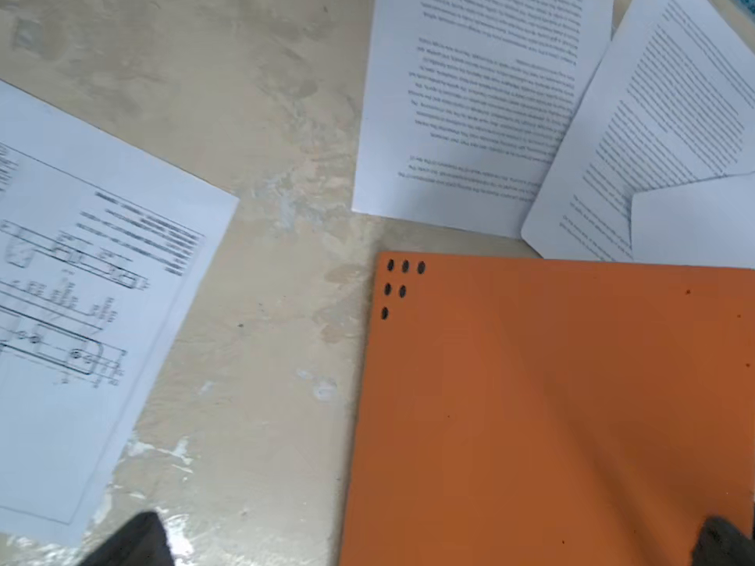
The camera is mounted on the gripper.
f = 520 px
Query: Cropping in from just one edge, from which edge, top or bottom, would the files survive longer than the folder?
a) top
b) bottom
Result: b
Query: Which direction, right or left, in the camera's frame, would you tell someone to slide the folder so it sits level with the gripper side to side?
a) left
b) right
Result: a
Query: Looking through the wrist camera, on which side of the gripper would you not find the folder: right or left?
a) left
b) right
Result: a
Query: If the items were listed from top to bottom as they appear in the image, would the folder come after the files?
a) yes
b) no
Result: a
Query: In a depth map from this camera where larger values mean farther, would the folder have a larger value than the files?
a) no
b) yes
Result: a
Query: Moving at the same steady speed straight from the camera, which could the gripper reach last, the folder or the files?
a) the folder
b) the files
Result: b
